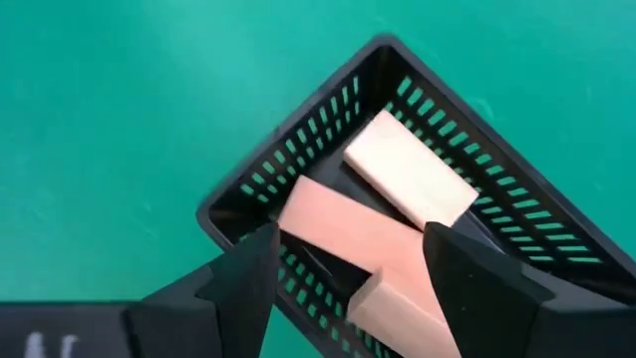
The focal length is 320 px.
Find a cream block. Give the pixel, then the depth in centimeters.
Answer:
(408, 179), 15.2 centimeters

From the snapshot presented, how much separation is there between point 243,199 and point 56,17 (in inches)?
6.97

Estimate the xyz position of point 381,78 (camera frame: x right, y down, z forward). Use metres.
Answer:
(0.029, -0.046, 0.149)

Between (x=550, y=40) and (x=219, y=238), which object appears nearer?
(x=219, y=238)

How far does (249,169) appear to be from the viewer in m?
0.135

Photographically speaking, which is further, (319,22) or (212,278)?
(319,22)

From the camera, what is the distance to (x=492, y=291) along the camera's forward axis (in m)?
0.069

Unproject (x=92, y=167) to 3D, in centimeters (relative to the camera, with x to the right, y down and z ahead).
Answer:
(-13.4, -0.7, 19.0)

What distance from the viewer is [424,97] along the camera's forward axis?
0.441 ft

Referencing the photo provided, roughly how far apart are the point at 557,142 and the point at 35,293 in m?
0.315

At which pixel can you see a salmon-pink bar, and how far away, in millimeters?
(343,230), 160 millimeters

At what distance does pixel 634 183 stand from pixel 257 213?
215 mm

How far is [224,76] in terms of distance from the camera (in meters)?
0.194

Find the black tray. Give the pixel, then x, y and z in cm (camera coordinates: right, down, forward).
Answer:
(517, 228), at (9.8, 2.5, 15.7)

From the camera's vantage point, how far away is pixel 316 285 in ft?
0.545

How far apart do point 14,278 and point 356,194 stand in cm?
20.2

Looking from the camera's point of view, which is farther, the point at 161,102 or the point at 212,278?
the point at 161,102

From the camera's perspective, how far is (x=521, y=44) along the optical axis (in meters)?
0.193

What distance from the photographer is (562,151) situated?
0.609 feet

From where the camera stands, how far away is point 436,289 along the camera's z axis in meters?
0.096
